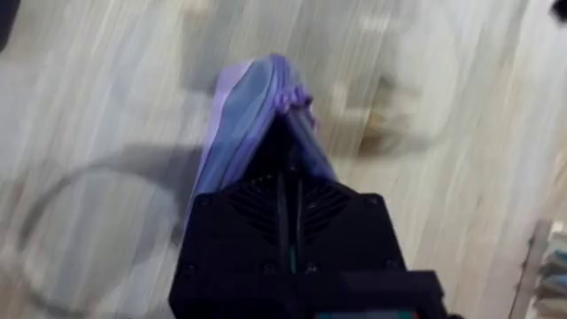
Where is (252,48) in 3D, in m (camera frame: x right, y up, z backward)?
(-0.030, 0.091, -0.276)

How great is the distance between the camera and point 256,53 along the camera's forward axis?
0.277 m

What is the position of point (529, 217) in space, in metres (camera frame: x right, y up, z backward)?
(0.263, -0.068, -0.351)

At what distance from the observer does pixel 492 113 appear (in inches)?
13.19

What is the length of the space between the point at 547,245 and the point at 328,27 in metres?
0.320

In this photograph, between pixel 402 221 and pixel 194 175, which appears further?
pixel 402 221

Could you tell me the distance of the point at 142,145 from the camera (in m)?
0.258

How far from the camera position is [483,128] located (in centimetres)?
33.3

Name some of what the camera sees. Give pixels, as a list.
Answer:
- bag (239, 115)

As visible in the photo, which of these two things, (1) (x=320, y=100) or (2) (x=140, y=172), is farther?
(1) (x=320, y=100)

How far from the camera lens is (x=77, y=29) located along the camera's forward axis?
24.5cm

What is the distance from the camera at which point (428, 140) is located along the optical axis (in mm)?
319

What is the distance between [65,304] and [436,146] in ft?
1.142

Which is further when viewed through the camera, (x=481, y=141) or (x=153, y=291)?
(x=481, y=141)

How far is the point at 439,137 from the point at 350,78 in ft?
0.362

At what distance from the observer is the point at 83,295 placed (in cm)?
25.0

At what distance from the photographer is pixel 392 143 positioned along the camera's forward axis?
309 mm

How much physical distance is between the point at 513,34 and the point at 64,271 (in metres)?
0.469
